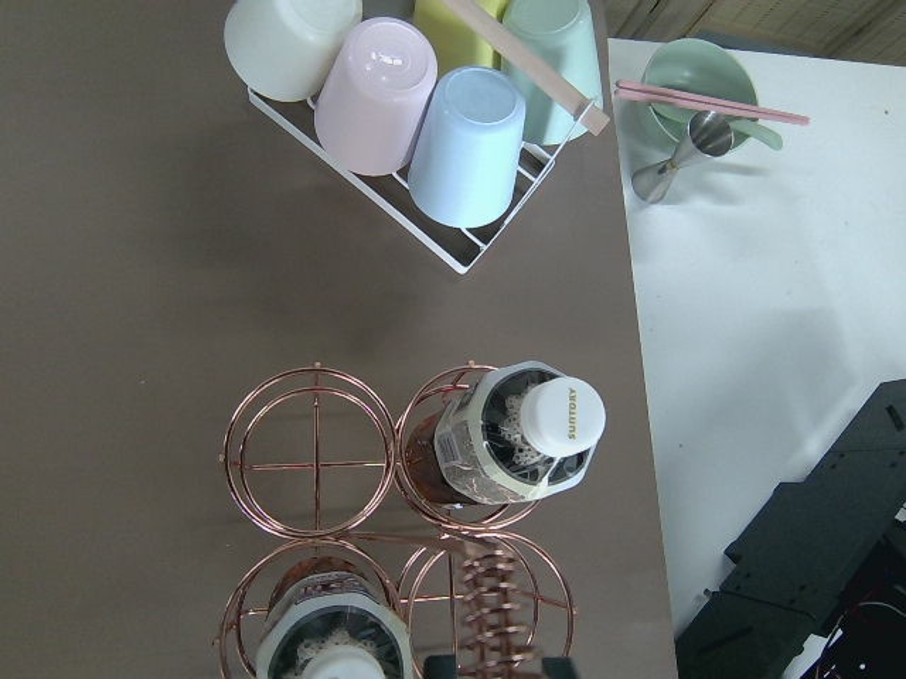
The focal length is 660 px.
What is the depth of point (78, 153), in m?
0.495
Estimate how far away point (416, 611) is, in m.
0.481
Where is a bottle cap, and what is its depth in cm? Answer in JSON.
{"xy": [561, 413], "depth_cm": 28.0}
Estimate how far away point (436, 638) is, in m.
0.480
